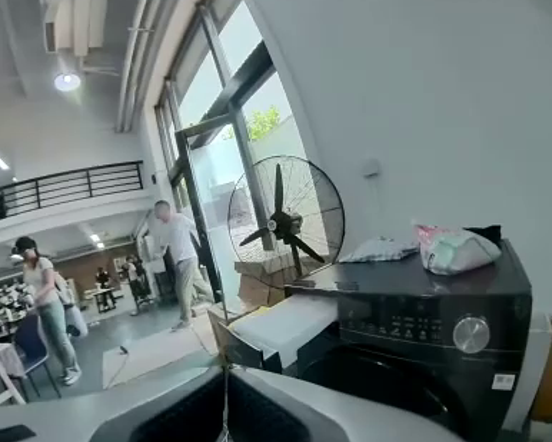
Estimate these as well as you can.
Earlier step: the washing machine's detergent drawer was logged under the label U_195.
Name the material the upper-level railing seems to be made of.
dark metal

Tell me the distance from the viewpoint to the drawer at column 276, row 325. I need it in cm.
46

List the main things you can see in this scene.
washing machine, fan, people, windows, railing, plastic bag

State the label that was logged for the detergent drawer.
U_195

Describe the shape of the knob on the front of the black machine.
The knob is round.

